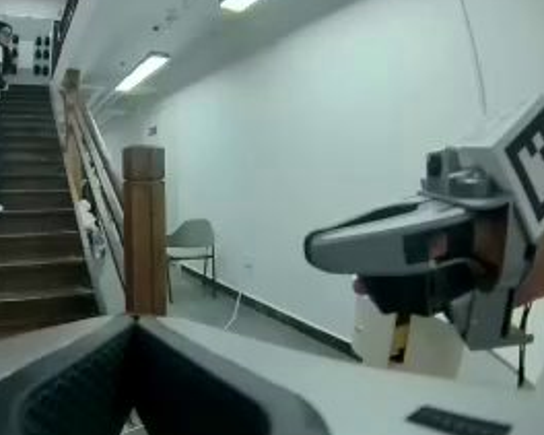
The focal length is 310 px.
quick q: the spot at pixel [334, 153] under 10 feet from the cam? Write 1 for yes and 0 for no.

1

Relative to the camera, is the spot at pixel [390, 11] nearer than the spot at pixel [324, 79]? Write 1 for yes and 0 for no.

1

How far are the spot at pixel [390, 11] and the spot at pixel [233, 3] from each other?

Straight line: 3 feet.

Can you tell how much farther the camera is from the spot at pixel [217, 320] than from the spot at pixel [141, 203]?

Around 5 feet deeper.

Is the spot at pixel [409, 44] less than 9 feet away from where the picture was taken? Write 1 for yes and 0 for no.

1

